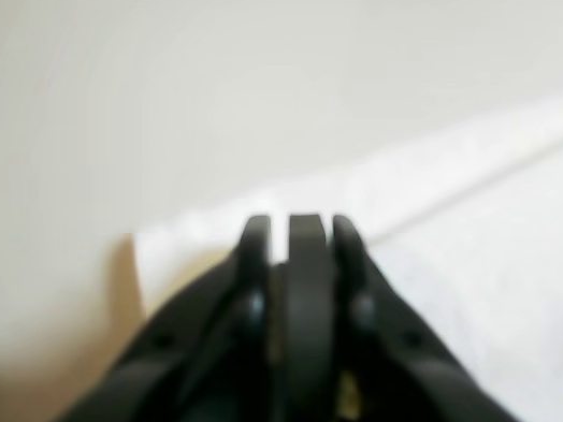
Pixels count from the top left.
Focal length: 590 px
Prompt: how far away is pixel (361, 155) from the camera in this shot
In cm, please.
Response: 14.9 cm

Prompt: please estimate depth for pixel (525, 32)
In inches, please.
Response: 5.4 in

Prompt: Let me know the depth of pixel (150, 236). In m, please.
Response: 0.162 m

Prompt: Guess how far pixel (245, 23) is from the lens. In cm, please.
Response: 15.4 cm

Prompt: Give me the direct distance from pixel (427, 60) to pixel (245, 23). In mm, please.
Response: 46 mm

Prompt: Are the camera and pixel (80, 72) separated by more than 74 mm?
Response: yes

